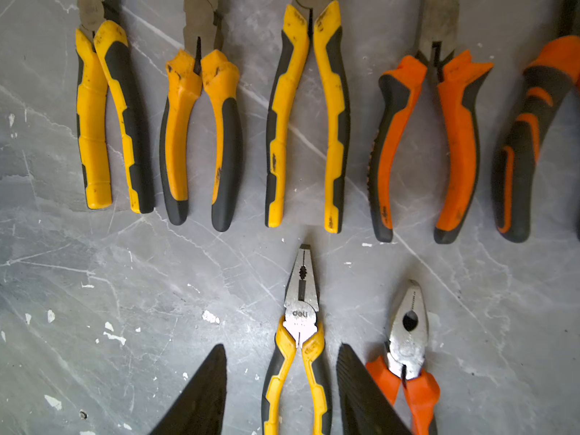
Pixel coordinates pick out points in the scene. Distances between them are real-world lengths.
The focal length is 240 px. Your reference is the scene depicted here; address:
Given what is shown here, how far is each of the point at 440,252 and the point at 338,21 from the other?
14.2 centimetres

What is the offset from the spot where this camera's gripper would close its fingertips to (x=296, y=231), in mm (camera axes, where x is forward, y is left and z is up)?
(80, -9, 42)

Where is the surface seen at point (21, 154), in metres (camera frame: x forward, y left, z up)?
(0.201, 0.235, 0.051)

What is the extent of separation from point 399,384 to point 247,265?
0.122 meters

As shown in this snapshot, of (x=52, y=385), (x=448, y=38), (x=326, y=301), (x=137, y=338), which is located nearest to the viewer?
(x=448, y=38)

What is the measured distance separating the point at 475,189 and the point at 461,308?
2.81 inches

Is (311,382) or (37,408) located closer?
(311,382)

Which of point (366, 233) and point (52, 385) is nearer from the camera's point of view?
point (366, 233)

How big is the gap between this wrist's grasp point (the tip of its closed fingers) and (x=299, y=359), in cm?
10.7

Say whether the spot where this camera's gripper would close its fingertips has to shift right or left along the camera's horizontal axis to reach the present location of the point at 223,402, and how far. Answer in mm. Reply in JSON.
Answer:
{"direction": "left", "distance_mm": 22}

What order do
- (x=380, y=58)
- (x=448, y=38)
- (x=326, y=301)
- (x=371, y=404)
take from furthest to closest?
1. (x=326, y=301)
2. (x=380, y=58)
3. (x=448, y=38)
4. (x=371, y=404)

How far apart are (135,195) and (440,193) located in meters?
0.205

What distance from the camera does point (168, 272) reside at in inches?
7.62

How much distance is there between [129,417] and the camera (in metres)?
0.220

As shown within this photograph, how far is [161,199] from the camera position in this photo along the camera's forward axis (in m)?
0.186

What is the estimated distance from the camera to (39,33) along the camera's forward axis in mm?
184

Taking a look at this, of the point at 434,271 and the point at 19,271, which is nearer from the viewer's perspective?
the point at 434,271

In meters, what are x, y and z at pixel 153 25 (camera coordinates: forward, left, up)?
(0.170, 0.099, 0.128)

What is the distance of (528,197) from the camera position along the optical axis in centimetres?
13.5

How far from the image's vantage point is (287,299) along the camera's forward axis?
167 millimetres

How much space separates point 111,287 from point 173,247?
0.240ft

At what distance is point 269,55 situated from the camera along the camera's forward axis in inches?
6.37

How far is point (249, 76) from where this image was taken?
16.5 cm

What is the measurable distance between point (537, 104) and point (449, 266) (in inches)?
3.60

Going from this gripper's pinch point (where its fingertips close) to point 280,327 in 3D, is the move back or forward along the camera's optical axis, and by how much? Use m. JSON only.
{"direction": "forward", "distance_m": 0.075}

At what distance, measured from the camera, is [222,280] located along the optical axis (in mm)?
187

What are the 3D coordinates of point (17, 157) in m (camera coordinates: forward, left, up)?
(0.201, 0.240, 0.049)
